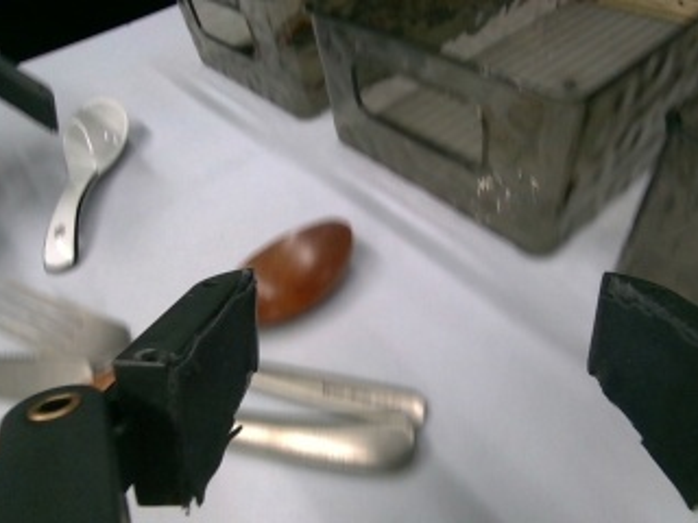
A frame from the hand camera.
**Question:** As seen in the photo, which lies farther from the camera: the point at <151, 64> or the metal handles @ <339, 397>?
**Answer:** The farther one is the point at <151, 64>.

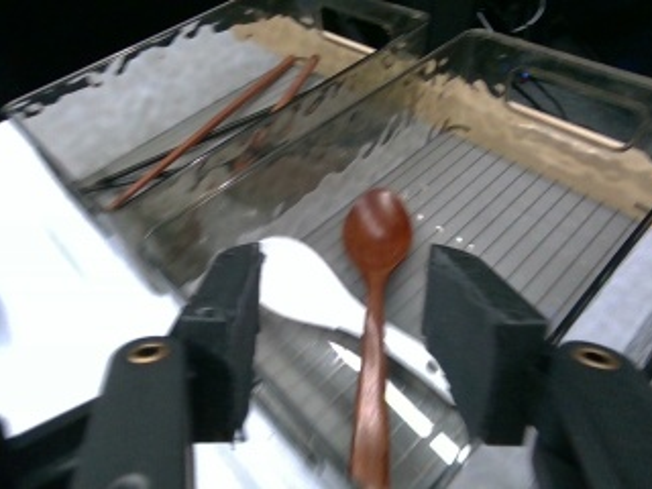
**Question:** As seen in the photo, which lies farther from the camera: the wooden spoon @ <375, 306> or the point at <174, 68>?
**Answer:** The farther one is the point at <174, 68>.

